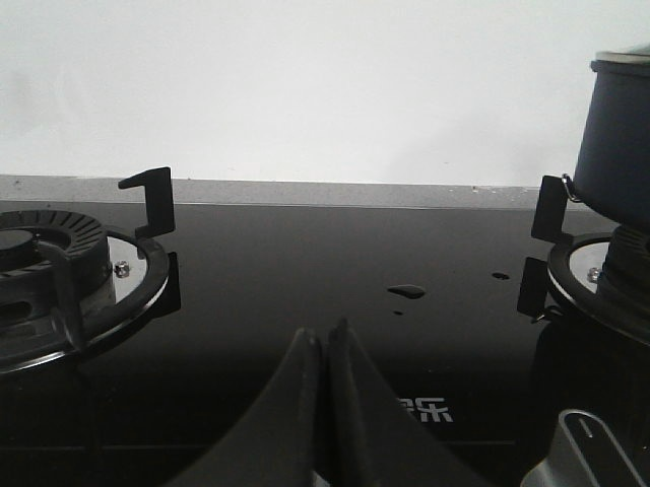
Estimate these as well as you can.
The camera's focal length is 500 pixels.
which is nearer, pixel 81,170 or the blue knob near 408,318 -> no blue knob in view
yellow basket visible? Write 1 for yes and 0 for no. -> 0
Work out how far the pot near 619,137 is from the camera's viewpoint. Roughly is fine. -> 28cm
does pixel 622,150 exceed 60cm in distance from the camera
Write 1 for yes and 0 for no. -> 0
